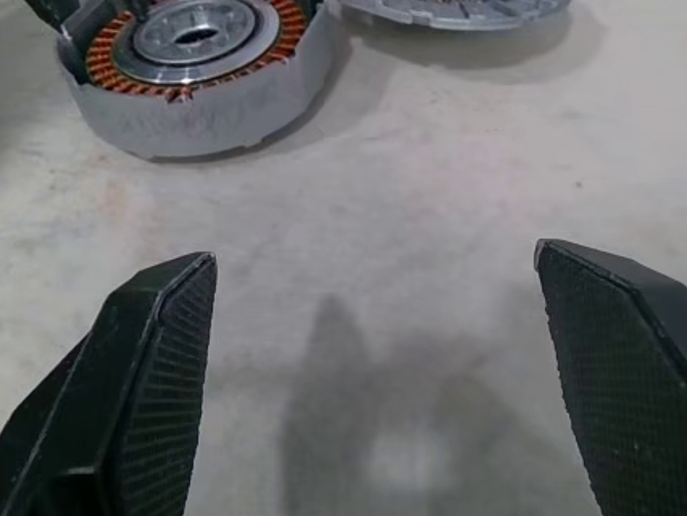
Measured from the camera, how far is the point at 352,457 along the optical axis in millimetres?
114

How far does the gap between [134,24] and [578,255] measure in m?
0.140

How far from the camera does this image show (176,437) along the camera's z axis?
78 mm

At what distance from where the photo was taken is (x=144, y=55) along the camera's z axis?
0.541ft

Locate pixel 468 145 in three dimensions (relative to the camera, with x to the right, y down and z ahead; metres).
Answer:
(0.033, -0.030, 0.169)

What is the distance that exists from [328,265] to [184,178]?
1.94 inches

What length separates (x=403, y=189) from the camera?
0.160 metres

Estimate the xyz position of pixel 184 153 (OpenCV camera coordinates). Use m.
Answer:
(-0.041, -0.027, 0.162)

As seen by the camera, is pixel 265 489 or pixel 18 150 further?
pixel 18 150

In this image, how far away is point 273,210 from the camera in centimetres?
15.8

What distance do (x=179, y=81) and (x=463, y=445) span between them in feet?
0.365

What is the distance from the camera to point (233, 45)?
16.8 centimetres

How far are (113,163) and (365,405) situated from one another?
0.099 m

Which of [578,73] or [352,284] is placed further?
[578,73]

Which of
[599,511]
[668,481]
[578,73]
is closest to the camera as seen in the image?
[668,481]

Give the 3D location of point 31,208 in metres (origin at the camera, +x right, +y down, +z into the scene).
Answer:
(-0.081, -0.013, 0.161)

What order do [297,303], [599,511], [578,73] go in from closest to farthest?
[599,511]
[297,303]
[578,73]

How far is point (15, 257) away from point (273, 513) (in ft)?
0.298

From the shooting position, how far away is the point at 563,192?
6.11 inches

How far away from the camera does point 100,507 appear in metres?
0.057

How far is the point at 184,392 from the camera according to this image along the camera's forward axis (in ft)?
0.276

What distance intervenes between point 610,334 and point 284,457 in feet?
0.200

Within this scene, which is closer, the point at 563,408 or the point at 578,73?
the point at 563,408
